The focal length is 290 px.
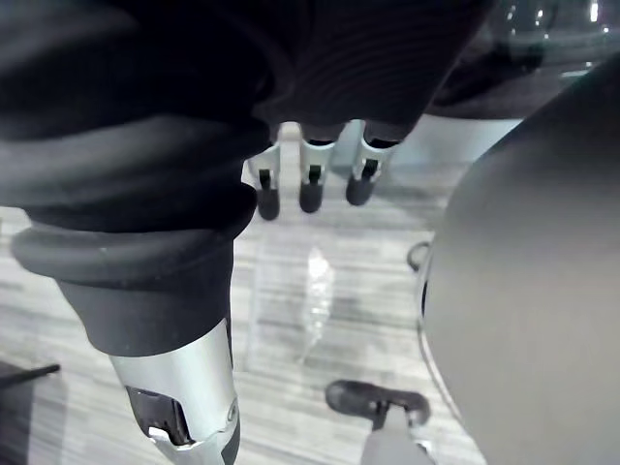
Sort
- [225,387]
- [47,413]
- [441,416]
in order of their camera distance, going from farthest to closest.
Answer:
[47,413]
[441,416]
[225,387]

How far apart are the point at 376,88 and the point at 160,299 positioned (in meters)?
0.07

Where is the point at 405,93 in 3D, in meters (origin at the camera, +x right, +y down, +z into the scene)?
(0.027, -0.039, 0.075)

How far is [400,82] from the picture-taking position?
7.0cm

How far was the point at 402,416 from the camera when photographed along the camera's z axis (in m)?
0.56

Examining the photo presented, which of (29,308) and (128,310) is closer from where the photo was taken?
(128,310)

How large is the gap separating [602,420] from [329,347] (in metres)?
0.53

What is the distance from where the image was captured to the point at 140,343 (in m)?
0.07

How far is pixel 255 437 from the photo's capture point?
2.148 ft

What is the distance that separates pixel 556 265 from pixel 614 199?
0.03 metres

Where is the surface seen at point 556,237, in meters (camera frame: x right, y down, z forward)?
(0.109, -0.003, 0.124)

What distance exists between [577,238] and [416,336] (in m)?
0.49

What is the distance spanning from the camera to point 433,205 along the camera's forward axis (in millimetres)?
567

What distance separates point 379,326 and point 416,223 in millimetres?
217

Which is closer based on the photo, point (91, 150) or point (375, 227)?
point (91, 150)

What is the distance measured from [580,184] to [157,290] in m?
0.16

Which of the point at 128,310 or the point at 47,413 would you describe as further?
the point at 47,413

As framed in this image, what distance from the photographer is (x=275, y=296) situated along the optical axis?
66.0cm

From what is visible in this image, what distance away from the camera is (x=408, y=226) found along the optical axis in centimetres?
57.9

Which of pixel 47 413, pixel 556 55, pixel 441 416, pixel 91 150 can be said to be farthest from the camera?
pixel 47 413

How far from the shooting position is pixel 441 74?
0.246 feet

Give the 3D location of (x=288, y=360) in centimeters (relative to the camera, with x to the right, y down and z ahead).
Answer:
(-2.7, 25.1, 64.2)

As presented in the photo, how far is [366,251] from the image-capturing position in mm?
602
